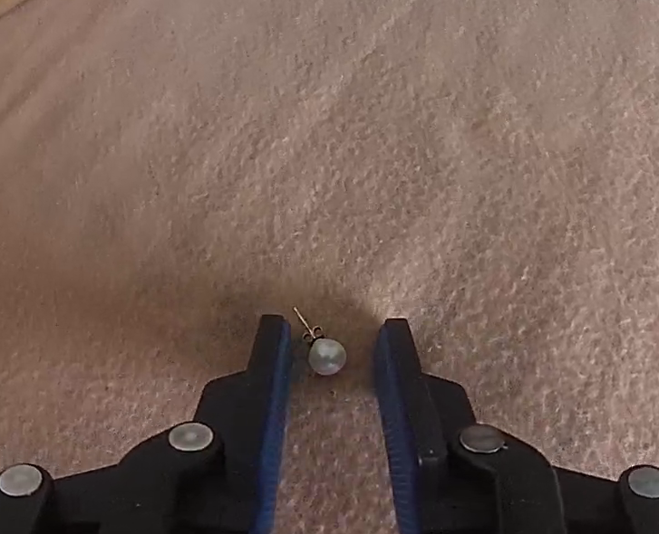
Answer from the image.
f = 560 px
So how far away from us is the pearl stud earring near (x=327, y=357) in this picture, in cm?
12.1 cm
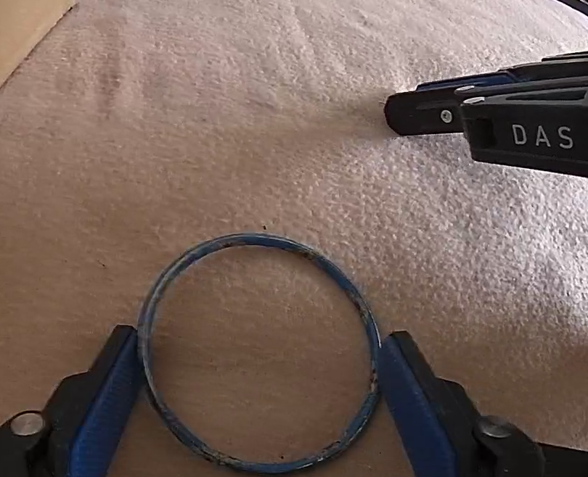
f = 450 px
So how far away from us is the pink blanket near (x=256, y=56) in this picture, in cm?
19.8 cm
